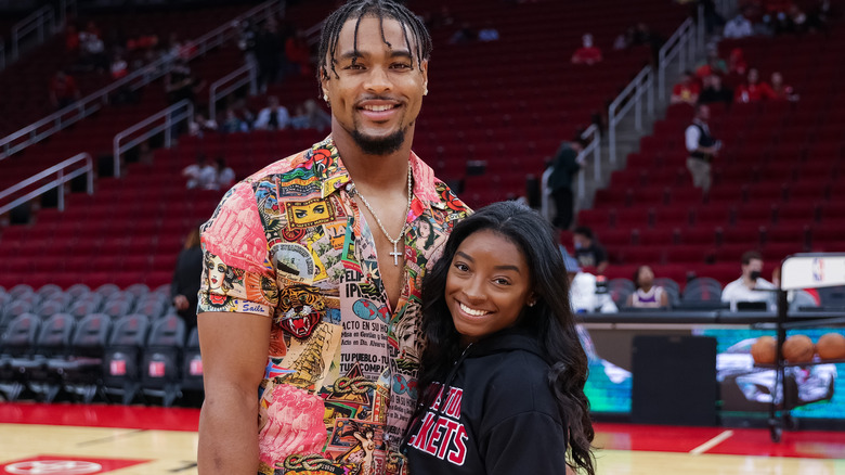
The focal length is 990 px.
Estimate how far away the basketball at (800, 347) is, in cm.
627.7
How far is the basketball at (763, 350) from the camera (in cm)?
640.2
